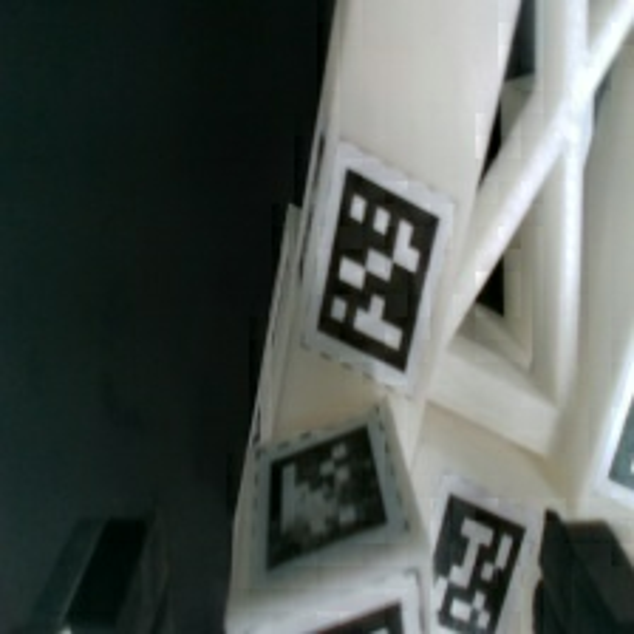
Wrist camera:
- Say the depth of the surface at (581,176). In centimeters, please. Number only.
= 10.1
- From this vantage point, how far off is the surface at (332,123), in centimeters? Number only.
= 8.7
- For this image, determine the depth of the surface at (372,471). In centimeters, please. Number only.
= 8.3
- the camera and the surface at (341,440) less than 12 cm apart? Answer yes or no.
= yes
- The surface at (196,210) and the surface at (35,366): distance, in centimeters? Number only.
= 7.9
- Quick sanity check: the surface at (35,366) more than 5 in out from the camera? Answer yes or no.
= yes
